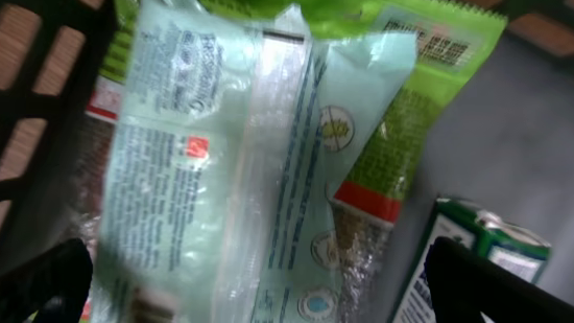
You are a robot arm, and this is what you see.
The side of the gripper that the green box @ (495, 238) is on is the right.
